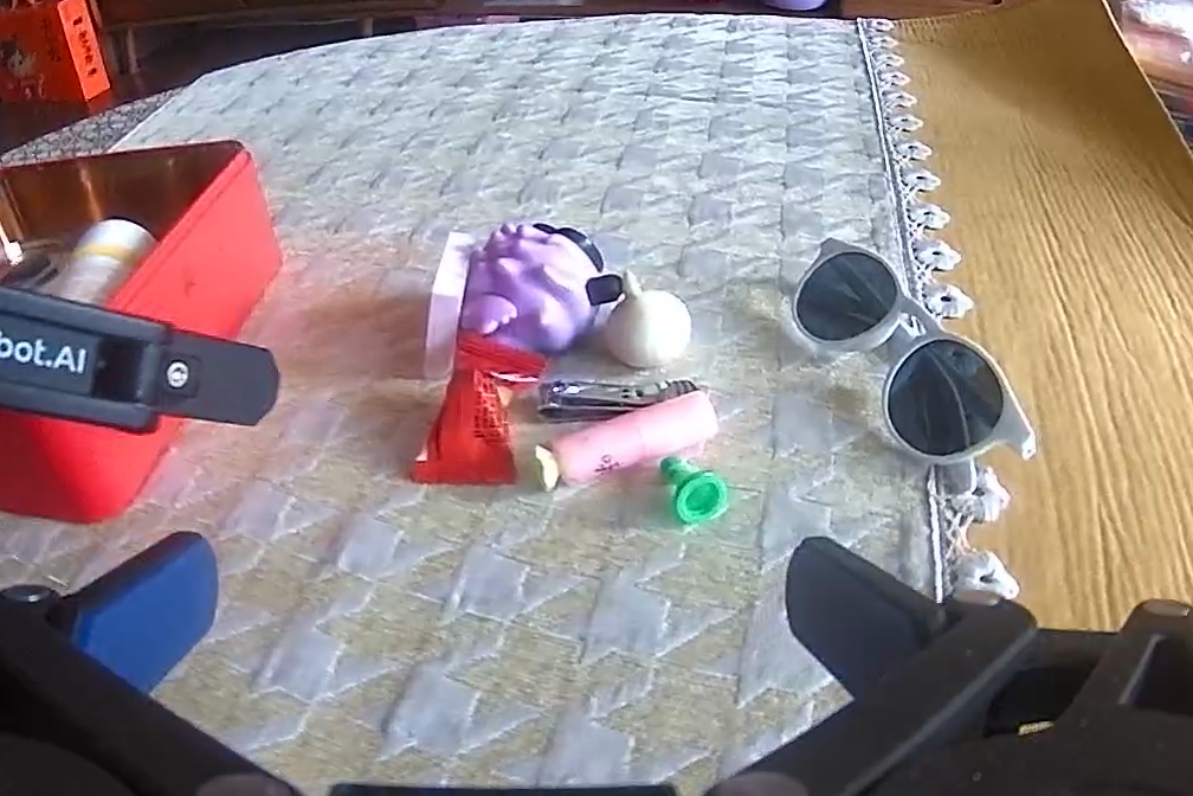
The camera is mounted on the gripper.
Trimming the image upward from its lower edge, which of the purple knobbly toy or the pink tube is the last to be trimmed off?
the purple knobbly toy

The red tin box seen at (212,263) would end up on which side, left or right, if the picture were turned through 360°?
left

